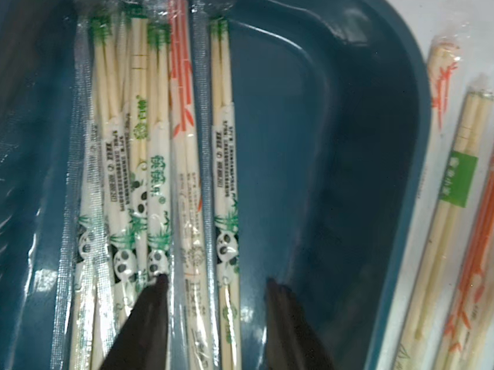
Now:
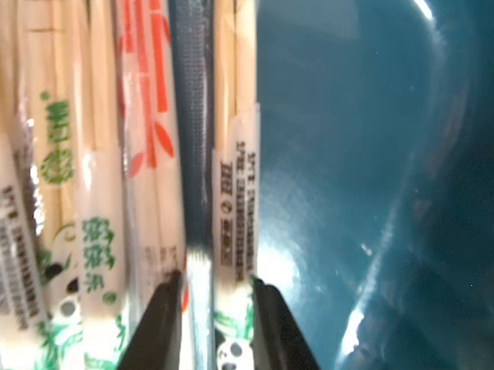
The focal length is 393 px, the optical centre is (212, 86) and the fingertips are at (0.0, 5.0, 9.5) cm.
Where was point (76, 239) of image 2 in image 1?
[147, 168]
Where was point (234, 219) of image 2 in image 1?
[223, 161]
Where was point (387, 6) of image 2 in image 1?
[293, 58]
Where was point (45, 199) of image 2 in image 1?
[134, 147]
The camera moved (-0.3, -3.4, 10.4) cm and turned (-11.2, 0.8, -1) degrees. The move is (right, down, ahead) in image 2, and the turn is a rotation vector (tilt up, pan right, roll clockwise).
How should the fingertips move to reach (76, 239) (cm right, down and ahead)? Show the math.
Same point in image 1: (147, 168)
Lens distortion: small
Corrected for the turn = (147, 168) rotated by (11.2, -0.8, 1) degrees = (142, 89)
Disparity in y = 89 - 239 = -150 px
Pixels from centre = 89 - 86 = 3 px
Depth = (focal length · move down - pixels from centre · move ahead) / disparity = (393 · (-3.4) - 3 · 10.4) / (-150) = (-1336.2 - 31.2) / (-150) = -1367.4 / (-150) = 9.1 cm
Right of the camera ≈ -3.1 cm
Down from the camera ≈ 3.4 cm
Offset = (right, down, depth) - fingertips = (-3.1, 3.4, 9.1) - (0.0, 5.0, 9.5) = (-3.1, -1.6, -0.4) cm
Would the fingertips close on that exact spot? maybe
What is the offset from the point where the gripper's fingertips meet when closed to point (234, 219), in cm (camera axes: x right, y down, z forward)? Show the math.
Same point in image 1: (223, 161)
Lens distortion: small
Corrected for the turn = (223, 161) rotated by (11.2, -0.8, 1) degrees = (217, 83)
Disparity in y = 83 - 219 = -136 px
Pixels from centre = 83 - 86 = -3 px
Depth = (focal length · move down - pixels from centre · move ahead) / disparity = (393 · (-3.4) - (-3) · 10.4) / (-136) = (-1336.2 - (-31.2)) / (-136) = -1305 / (-136) = 9.6 cm
Right of the camera ≈ 0.5 cm
Down from the camera ≈ 3.1 cm
Offset = (right, down, depth) - fingertips = (0.5, 3.1, 9.6) - (0.0, 5.0, 9.5) = (0.5, -1.9, 0.1) cm
Would the fingertips close on that exact spot? maybe
